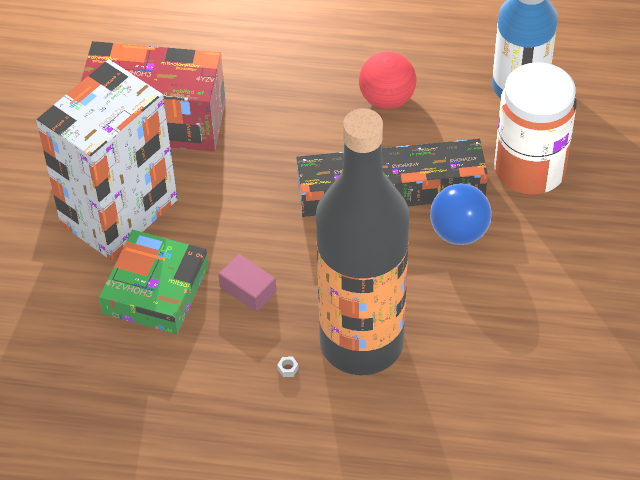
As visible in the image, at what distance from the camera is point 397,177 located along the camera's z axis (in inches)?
63.20

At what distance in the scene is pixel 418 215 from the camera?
1.627 m

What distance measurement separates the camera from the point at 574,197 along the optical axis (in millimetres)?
1637

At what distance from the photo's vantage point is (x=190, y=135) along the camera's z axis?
1.661 metres

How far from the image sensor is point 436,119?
169.7 centimetres

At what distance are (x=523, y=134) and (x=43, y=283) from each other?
0.462m

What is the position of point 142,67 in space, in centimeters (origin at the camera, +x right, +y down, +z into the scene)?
(-17.0, -16.5, 164.4)

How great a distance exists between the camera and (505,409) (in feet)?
4.922

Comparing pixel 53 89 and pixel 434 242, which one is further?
pixel 53 89

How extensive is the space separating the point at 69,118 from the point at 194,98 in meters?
0.157

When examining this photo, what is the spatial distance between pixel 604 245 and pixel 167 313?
0.412 m

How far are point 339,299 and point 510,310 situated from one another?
201 mm

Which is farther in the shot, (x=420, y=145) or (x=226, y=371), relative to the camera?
(x=420, y=145)

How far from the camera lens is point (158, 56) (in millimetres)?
1652

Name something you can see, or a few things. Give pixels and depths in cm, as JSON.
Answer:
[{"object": "block", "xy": [247, 282], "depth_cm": 155.6}, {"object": "nut", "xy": [289, 371], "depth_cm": 151.7}]

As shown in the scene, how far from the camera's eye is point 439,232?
1582 millimetres

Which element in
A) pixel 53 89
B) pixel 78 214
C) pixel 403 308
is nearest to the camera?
pixel 403 308

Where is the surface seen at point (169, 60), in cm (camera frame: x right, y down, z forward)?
(-14.4, -17.2, 164.9)
